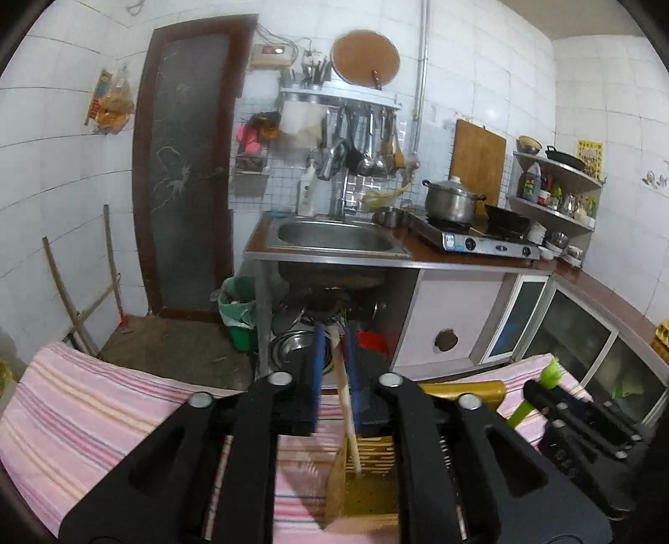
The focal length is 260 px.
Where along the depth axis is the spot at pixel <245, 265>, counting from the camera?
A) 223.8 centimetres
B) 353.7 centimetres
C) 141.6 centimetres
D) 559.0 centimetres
C) 141.6 centimetres
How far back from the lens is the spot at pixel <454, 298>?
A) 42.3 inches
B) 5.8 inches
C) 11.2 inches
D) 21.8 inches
A) 42.3 inches
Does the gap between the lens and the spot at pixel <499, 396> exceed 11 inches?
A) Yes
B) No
B) No
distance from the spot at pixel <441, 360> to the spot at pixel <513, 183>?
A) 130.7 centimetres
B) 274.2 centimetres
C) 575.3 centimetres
A) 130.7 centimetres
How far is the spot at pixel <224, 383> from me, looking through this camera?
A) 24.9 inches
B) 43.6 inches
B) 43.6 inches
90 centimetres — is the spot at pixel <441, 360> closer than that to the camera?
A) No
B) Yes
A) No
